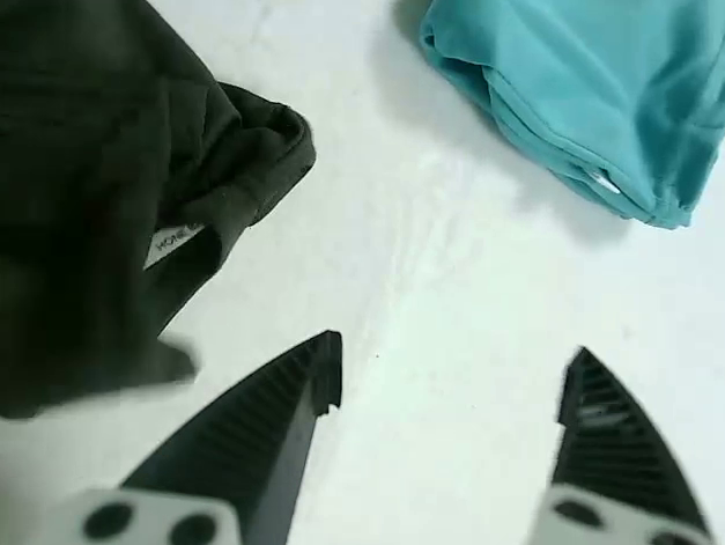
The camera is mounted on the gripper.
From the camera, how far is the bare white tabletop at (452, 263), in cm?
25.0 centimetres
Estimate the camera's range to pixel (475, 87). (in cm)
24.0 centimetres
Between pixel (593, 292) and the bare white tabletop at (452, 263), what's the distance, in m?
0.086 metres
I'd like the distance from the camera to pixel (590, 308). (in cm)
27.6 centimetres
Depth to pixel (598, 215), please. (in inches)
10.9 inches
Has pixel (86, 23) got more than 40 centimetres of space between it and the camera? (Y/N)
N
